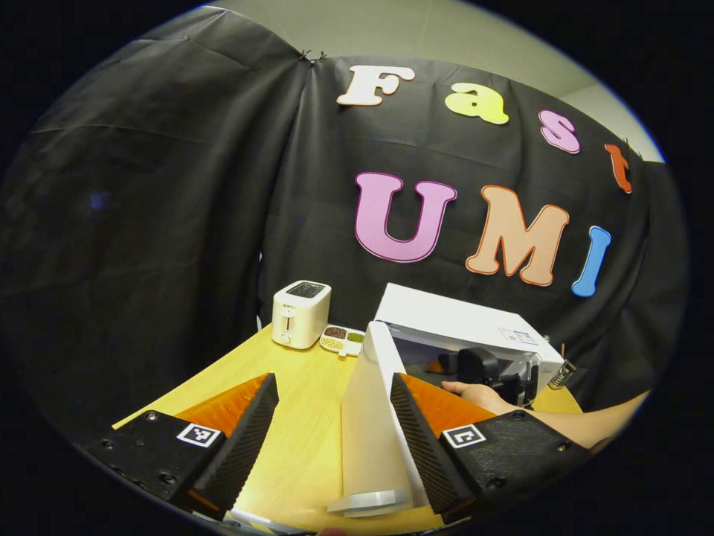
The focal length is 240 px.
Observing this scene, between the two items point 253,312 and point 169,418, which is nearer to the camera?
point 169,418

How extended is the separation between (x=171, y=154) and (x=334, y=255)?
0.594m

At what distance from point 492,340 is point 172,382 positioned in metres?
0.837

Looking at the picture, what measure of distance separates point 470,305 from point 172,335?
0.789m

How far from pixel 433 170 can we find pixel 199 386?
863 mm

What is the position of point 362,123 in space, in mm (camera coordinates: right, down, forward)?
(32, -554, 667)

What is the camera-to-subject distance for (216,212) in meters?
0.564

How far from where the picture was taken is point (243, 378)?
400 mm

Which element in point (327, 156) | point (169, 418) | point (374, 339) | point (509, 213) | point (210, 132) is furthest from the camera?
point (327, 156)

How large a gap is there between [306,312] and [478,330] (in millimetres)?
372

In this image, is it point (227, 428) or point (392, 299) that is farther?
point (392, 299)

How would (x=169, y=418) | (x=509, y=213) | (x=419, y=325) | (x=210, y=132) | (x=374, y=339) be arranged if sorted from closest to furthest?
(x=169, y=418) < (x=374, y=339) < (x=419, y=325) < (x=210, y=132) < (x=509, y=213)

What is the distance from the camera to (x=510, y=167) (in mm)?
582

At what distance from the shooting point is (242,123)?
526 mm

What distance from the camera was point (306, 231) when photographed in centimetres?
76.3

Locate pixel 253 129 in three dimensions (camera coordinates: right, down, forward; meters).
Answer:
(-0.312, -0.500, 0.576)

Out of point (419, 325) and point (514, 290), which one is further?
point (514, 290)

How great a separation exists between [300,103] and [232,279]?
0.781 meters

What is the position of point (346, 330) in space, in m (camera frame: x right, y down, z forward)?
(-0.030, 0.211, 0.690)

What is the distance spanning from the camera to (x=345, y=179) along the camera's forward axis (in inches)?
27.97

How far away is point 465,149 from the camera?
609mm

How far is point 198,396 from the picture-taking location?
0.303 metres

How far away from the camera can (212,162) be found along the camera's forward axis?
1.618 ft
